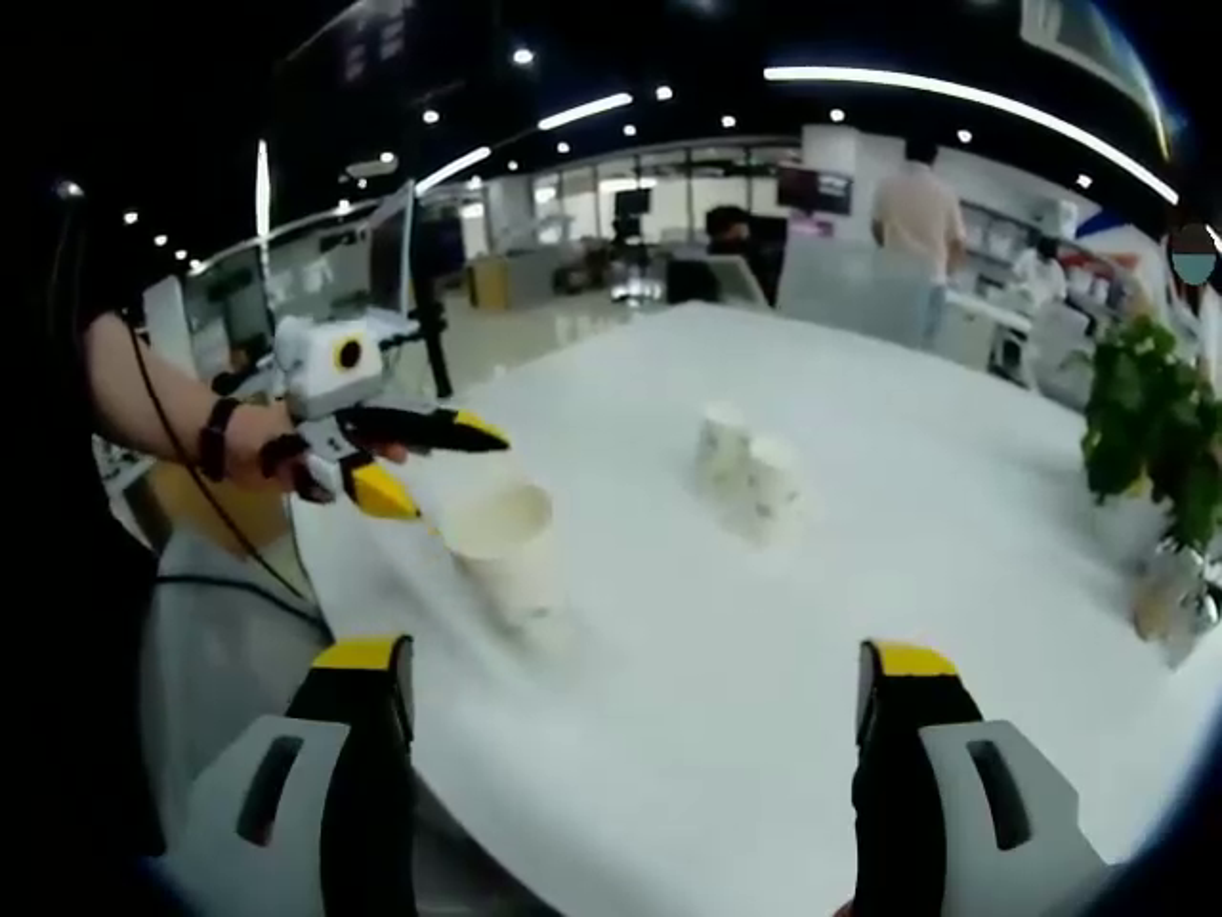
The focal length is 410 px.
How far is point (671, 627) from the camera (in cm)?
28.4
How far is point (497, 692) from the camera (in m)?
0.240
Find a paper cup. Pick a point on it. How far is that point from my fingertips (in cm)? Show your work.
Where the fingertips would meet: pixel (665, 631), depth ≈ 12.8 cm
Paper cup: pixel (499, 535), depth ≈ 25.8 cm
Forward = object depth - fingertip depth = 25.8 - 12.8 = 13.0 cm
Right of the fingertips ≈ -10.0 cm
Down from the fingertips ≈ -0.8 cm
Total distance = √(forward² + right² + down²) = √(13.0² + (-10.0)² + (-0.8)²) = 16.4 cm
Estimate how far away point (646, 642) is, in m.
0.274
